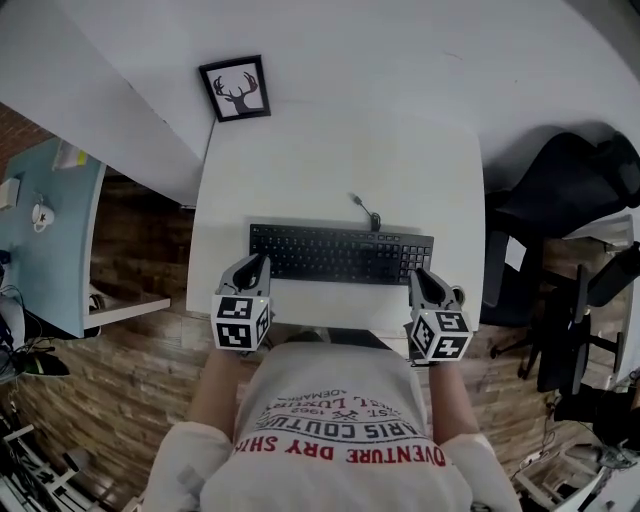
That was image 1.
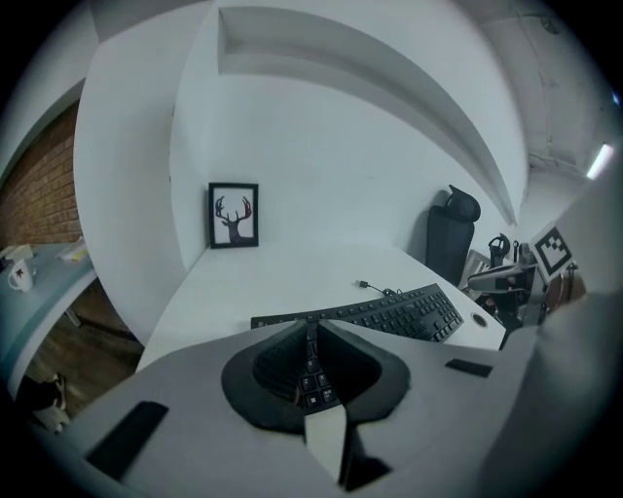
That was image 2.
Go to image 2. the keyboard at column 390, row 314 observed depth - 9.0 inches
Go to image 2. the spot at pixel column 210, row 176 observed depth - 14.5 inches
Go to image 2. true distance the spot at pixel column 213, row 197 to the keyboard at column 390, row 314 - 20.6 inches
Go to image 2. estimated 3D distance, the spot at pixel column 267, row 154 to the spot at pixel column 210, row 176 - 7.3 inches
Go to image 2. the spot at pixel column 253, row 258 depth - 15.5 inches
